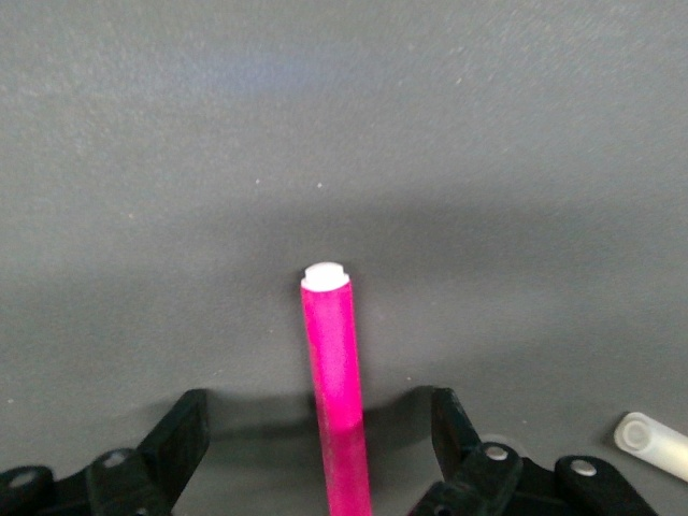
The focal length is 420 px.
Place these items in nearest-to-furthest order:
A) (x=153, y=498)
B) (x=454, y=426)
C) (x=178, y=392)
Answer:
(x=153, y=498)
(x=454, y=426)
(x=178, y=392)

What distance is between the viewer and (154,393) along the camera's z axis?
14.5 cm

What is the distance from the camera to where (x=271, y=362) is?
0.474 ft

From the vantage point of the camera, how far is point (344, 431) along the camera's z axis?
5.59 inches

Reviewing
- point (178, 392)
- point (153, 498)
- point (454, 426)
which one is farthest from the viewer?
point (178, 392)

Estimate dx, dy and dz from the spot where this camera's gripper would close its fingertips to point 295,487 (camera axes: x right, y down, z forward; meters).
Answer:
(-0.009, 0.023, -0.008)

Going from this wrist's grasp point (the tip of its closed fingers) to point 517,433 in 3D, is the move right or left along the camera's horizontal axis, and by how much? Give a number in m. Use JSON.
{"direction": "right", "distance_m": 0.074}

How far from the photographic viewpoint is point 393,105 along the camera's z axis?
0.128 m

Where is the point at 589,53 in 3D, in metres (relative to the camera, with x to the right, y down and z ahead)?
(0.075, -0.065, 0.128)

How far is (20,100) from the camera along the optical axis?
12.2cm

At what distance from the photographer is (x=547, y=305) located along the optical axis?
0.145 meters

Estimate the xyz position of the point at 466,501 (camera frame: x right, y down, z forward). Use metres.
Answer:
(0.024, 0.048, 0.083)

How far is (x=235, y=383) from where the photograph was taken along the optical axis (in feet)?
0.477

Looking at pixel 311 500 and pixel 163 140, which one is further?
pixel 311 500

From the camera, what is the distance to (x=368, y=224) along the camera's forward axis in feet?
0.445

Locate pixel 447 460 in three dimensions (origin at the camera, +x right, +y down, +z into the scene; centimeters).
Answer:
(3.1, 6.1, 12.7)

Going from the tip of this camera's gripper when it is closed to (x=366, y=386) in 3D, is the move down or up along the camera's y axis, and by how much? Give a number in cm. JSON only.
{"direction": "up", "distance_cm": 1.8}

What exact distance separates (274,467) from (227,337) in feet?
0.177

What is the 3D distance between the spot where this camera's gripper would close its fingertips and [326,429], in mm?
22

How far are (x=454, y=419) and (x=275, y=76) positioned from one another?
0.117 m

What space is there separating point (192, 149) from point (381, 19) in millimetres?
69

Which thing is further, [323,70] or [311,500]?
[311,500]

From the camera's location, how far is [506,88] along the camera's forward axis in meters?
0.129

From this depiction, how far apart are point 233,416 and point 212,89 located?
0.110 meters

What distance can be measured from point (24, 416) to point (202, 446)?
0.206 feet

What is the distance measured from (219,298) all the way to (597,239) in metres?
0.129

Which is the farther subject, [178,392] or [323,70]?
[178,392]
